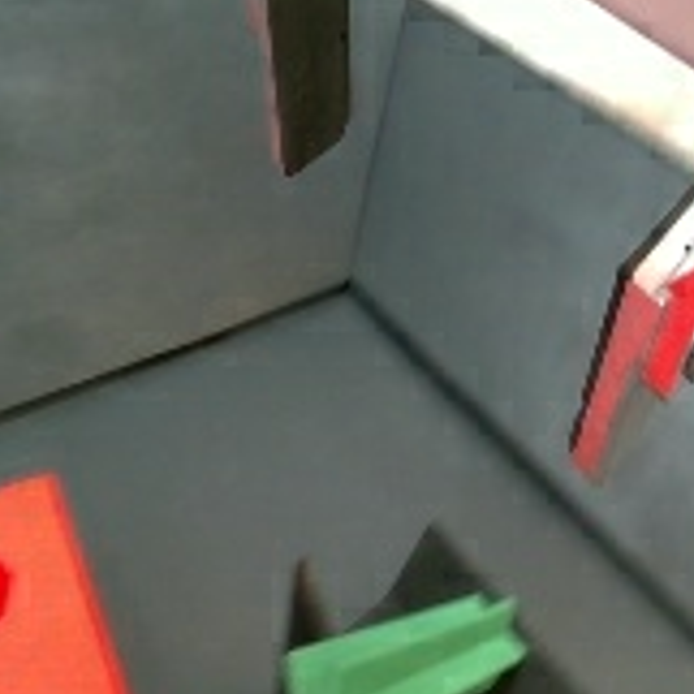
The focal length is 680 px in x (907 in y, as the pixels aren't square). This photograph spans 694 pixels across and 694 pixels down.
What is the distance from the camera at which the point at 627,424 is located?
0.115 meters

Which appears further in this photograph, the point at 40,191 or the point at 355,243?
the point at 355,243

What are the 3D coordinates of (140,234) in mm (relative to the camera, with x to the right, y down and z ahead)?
(-140, -56, 474)

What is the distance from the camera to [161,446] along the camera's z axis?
43.0 centimetres

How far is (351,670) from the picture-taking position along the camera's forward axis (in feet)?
0.723

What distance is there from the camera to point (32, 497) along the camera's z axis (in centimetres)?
32.1

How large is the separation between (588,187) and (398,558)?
26.4 centimetres

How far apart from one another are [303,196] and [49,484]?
289mm

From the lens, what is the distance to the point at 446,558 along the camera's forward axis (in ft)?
1.189

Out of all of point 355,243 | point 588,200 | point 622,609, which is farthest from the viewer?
point 355,243

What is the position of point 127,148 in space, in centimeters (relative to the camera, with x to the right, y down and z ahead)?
(-14.8, -10.0, 47.5)

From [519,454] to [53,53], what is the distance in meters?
0.370

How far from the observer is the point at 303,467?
0.439 metres

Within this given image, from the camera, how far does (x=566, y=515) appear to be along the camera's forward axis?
45.1cm

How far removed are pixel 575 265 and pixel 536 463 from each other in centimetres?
11.7

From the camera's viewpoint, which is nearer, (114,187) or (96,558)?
(96,558)

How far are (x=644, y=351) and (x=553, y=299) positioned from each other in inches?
16.06

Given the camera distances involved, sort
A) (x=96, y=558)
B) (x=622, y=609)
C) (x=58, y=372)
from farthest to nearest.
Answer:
(x=58, y=372) → (x=622, y=609) → (x=96, y=558)

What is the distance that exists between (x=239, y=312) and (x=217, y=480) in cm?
12.4

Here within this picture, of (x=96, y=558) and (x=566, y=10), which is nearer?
(x=96, y=558)

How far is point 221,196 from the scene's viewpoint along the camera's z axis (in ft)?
1.683

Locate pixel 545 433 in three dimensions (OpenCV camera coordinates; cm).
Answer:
(14.0, 4.6, 46.7)

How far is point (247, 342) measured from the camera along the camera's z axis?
0.513 metres
